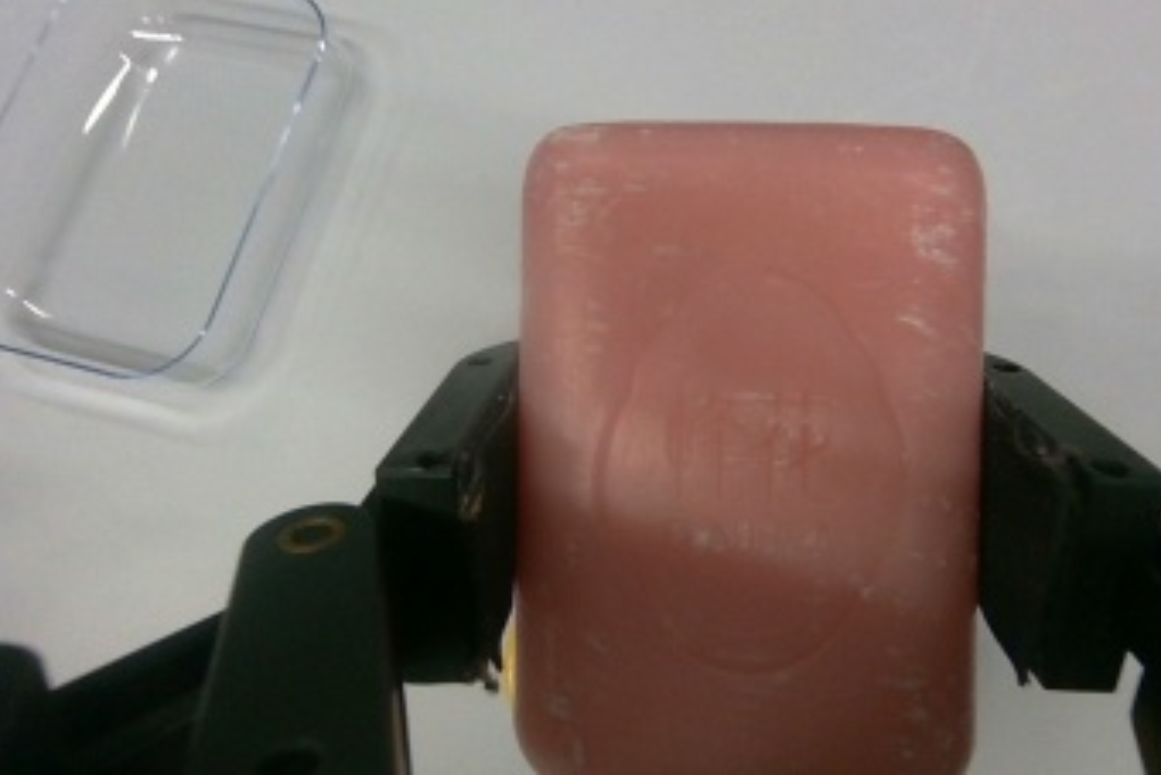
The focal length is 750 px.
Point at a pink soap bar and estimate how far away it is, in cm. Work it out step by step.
Pixel: (752, 367)
Edges: (519, 446), (977, 453)
Size in pixels = √((977 - 519)² + (453 - 446)²) = 458 px
Real size ≈ 4.5 cm
Distance from the camera = focal length · real size / size in pixels = 750 · 4.5 / 458 = 7.4 cm
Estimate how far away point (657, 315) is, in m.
0.070
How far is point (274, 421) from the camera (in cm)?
22.9
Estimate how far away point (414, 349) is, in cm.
23.2
